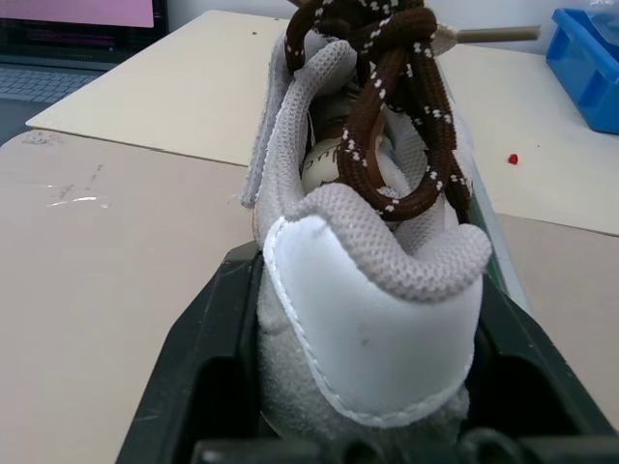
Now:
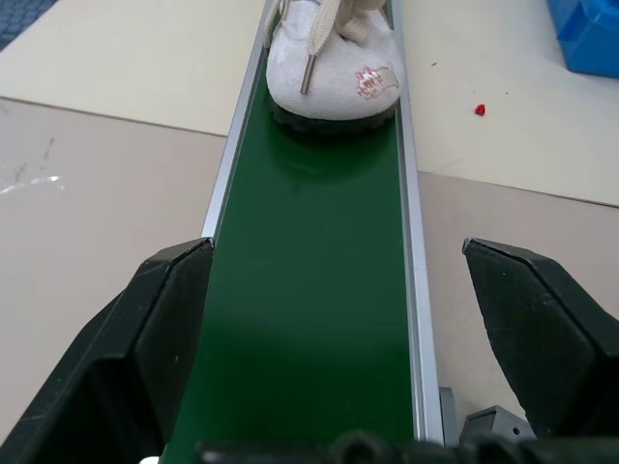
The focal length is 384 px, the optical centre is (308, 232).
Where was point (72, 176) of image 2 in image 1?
[116, 197]
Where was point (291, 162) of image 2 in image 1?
hidden
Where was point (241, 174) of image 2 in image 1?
hidden
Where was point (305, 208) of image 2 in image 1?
hidden
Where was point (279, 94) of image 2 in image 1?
moved
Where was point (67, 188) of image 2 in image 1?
[110, 207]
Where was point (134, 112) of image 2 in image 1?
[181, 147]
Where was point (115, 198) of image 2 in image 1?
[158, 218]
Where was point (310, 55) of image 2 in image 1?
moved
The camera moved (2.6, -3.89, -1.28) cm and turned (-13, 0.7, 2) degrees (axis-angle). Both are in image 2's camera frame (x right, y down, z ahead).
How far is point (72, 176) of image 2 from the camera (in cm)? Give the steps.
In image 1: (116, 197)
Lens distortion: small
Without the rotation = (116, 197) rotated by (13, -0.7, -2) degrees = (98, 113)
Shift in y = 113 − 176 = -63 px
Pixels from centre = 113 − 232 = -119 px
Depth = (focal length × move down − pixels from centre × move ahead) / shift = (384 × (-3.89) − (-119) × (-1.28)) / (-63) = (-1493.76 − 152.32) / (-63) = -1646.08 / (-63) = 26.1 cm
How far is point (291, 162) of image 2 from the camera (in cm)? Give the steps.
In image 1: hidden, so can't triangulate
Depth by eye ≈ 19.0 cm
